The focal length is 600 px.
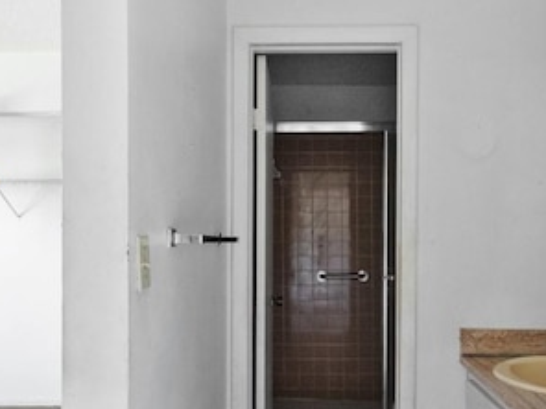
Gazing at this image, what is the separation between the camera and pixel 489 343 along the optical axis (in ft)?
7.51

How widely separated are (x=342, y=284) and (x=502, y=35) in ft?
7.81

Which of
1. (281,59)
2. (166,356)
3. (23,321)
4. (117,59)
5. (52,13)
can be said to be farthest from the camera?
(23,321)

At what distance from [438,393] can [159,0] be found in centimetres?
174

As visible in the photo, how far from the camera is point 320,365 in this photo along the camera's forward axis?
14.2 feet

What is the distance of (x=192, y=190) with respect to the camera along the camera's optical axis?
178cm

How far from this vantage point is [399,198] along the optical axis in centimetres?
236

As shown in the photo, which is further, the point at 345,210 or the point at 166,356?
the point at 345,210

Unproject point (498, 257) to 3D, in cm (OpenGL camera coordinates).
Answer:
(90, -21, -233)

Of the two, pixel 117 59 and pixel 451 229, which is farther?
pixel 451 229

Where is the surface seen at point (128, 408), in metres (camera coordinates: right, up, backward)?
(-0.27, -0.39, -1.17)

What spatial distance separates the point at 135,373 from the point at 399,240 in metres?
1.39

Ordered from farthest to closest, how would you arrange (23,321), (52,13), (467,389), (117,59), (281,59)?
1. (23,321)
2. (281,59)
3. (52,13)
4. (467,389)
5. (117,59)

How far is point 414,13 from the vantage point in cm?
237

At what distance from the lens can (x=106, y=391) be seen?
46.2 inches

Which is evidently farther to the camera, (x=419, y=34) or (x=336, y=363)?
(x=336, y=363)

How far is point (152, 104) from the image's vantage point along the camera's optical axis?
1.36 metres

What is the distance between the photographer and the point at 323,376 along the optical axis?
4.32 m

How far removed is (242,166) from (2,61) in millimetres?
2151

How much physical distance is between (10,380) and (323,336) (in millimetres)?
2255

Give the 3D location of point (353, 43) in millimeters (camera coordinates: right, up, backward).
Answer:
(321, 633, -2392)

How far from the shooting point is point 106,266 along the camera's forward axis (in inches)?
46.3

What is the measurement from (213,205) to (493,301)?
1156 millimetres
